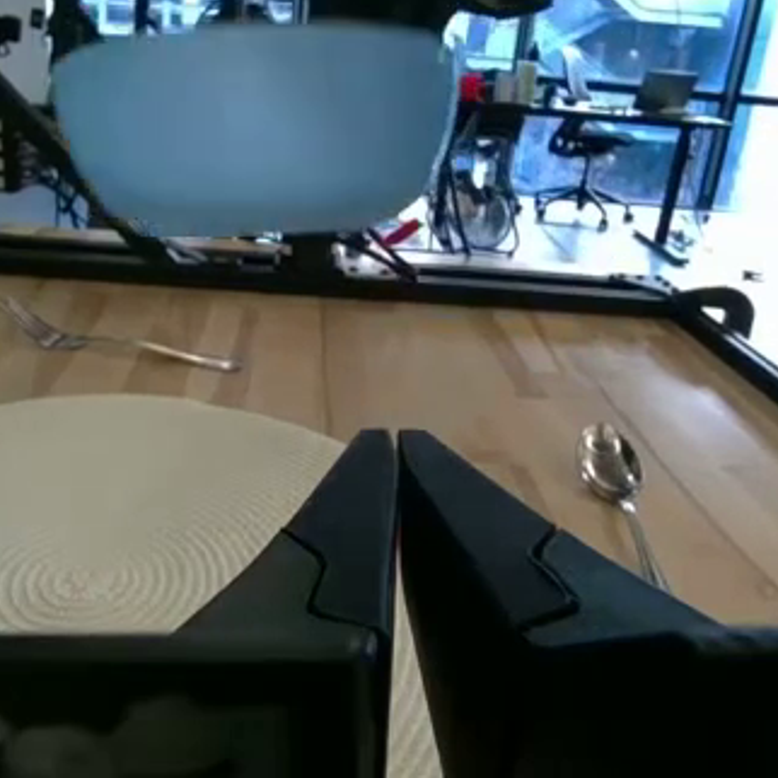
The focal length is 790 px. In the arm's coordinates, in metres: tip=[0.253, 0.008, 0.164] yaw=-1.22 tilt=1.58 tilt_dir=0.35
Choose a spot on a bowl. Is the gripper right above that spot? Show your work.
Bowl: at (247, 129)
Going straight down, the gripper lands: below the picture
Error right in the picture ≈ -0.041 m
Error up in the picture ≈ 0.183 m
Picture right, in the arm's axes = (cos(yaw), sin(yaw)) = (cos(-1.22), sin(-1.22)) = (0.344, -0.939)
Picture up, in the arm's axes = (-sin(yaw), cos(yaw)) = (0.939, 0.344)
Move = error right × picture right + error up × picture up = -0.041 × (0.344, -0.939) + 0.183 × (0.939, 0.344) = (0.158, 0.101) m
New position = tip + move = (0.253, 0.008) + (0.158, 0.101) = (0.411, 0.109) m
Distance to move = √(0.158² + 0.101²) = 0.188 m
Lined up (within 0.02 m)? 0.188 ≥ 0.02, so no
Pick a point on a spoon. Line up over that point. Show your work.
Spoon: at (607, 455)
Going straight down, the gripper lands: below the picture
Error right in the picture ≈ 0.160 m
Error up in the picture ≈ 0.321 m
Picture right, in the arm's axes = (cos(yaw), sin(yaw)) = (cos(-1.22), sin(-1.22)) = (0.344, -0.939)
Picture up, in the arm's axes = (-sin(yaw), cos(yaw)) = (0.939, 0.344)
Move = error right × picture right + error up × picture up = 0.160 × (0.344, -0.939) + 0.321 × (0.939, 0.344) = (0.356, -0.040) m
New position = tip + move = (0.253, 0.008) + (0.356, -0.040) = (0.609, -0.032) m
Distance to move = √(0.356² + (-0.040)²) = 0.358 m
Lined up to begin with (within 0.02 m)? 0.358 ≥ 0.02, so no
